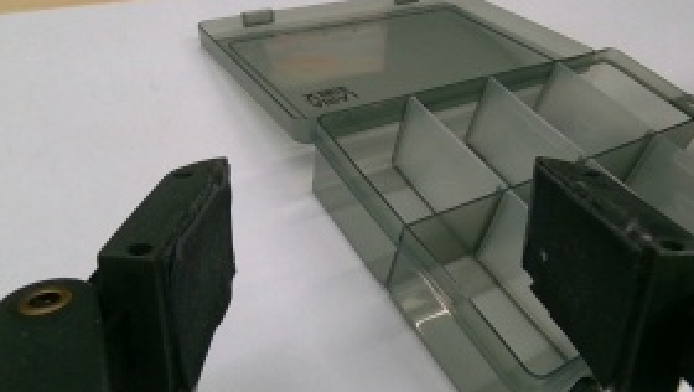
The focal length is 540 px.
Work out how far the spot at column 578, row 60 is from the camera's viewpoint. Report lengths in centimetres. Reply in plain English. Answer: Around 29.7 centimetres.
Calculate the distance from the spot at column 355, row 326 to the spot at column 370, row 336. Report lengths in centimetres. Reply in plain English. Answer: About 0.7 centimetres, straight-line.
Pick the nearer of the spot at column 442, row 6 and the spot at column 117, row 266. Reply in plain English. Answer: I'd say the spot at column 117, row 266.
At what distance from the camera does the spot at column 355, row 326 appear in centimetres? Reply in plain English. Answer: Depth: 20.0 centimetres.
in the picture how much farther away the spot at column 529, row 120 is than the spot at column 370, row 336
Report lengths in centimetres. Reply in plain English. Answer: The spot at column 529, row 120 is 5.0 centimetres farther back.
Estimate the distance between the camera and the spot at column 546, row 231. Report lengths in centimetres. Reply in plain English. Answer: Depth: 10.3 centimetres.
